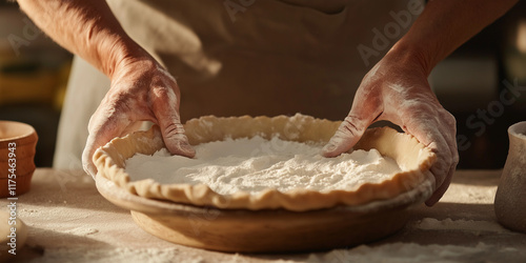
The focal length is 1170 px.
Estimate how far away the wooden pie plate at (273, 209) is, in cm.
89.3
